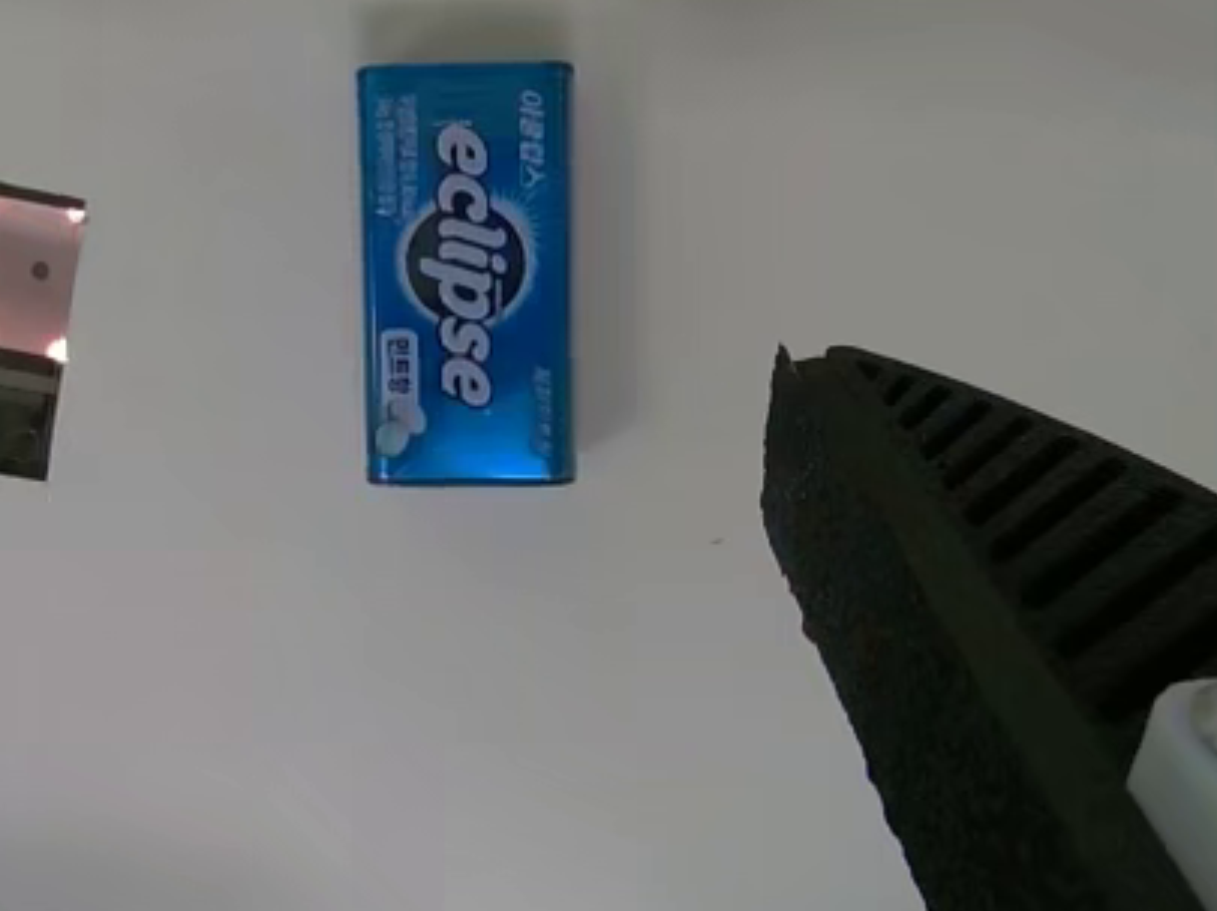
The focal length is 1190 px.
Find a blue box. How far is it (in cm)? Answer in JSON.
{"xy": [461, 142], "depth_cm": 21.0}
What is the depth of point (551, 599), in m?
0.24
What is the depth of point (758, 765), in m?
0.24
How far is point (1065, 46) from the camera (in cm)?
22.3
